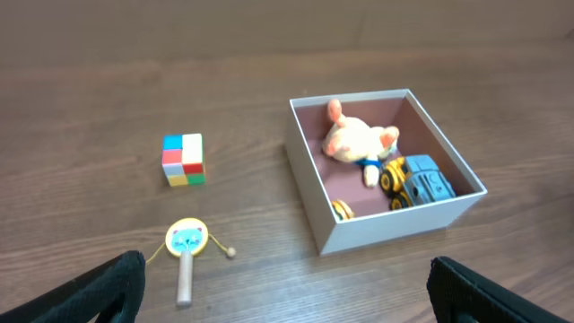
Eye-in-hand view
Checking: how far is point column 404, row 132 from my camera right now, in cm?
46.5
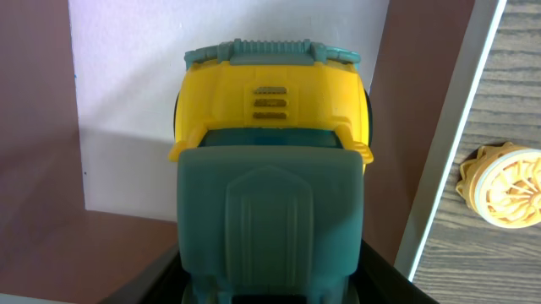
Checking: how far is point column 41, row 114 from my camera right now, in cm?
15.4
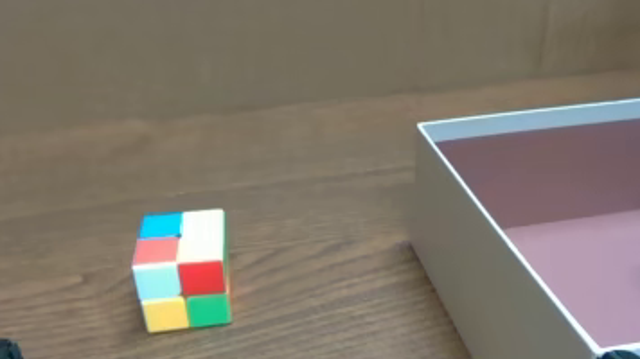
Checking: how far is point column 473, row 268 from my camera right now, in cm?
29.8
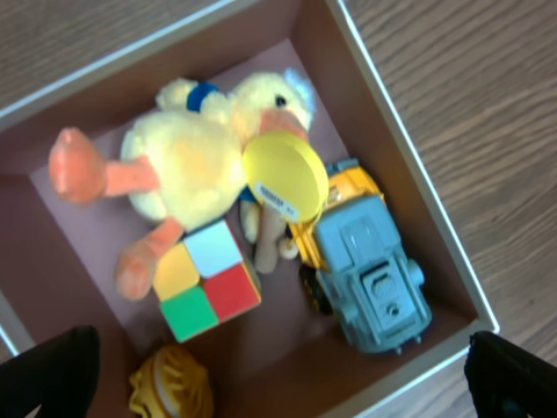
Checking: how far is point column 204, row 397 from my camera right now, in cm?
22.0
